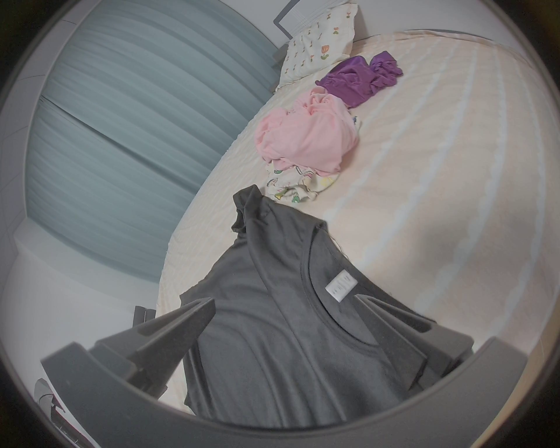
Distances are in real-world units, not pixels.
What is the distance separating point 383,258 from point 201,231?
629 millimetres

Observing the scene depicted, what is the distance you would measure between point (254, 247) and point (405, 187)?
236mm

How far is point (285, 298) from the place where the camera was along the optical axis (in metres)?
0.188

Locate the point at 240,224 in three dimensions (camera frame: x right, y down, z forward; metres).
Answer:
(-0.087, -0.001, 0.332)

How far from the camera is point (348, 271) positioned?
159 mm

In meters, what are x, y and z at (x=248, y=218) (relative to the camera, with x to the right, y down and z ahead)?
(-0.061, -0.011, 0.298)

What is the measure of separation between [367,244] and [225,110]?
151.8cm

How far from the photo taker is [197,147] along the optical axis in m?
1.196

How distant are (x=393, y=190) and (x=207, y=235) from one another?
1.788ft

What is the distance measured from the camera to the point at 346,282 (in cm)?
15.3

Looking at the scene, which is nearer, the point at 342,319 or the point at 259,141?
the point at 342,319

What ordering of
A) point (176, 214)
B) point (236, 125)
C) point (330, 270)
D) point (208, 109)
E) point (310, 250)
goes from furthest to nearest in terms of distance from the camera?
1. point (176, 214)
2. point (236, 125)
3. point (208, 109)
4. point (310, 250)
5. point (330, 270)

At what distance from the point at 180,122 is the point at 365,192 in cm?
153.7

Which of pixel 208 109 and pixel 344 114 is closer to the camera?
pixel 344 114

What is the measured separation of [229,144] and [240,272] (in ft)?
4.537

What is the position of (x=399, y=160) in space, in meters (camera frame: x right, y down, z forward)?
(0.163, -0.087, 0.162)

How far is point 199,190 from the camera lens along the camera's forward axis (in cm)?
108.9

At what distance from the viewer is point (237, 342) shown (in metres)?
0.216

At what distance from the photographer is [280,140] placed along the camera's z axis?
0.799ft

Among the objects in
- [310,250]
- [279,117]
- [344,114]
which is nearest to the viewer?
[310,250]

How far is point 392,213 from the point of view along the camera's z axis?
14.9 cm

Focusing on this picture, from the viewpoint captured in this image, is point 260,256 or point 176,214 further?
point 176,214

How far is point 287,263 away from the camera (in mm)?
216
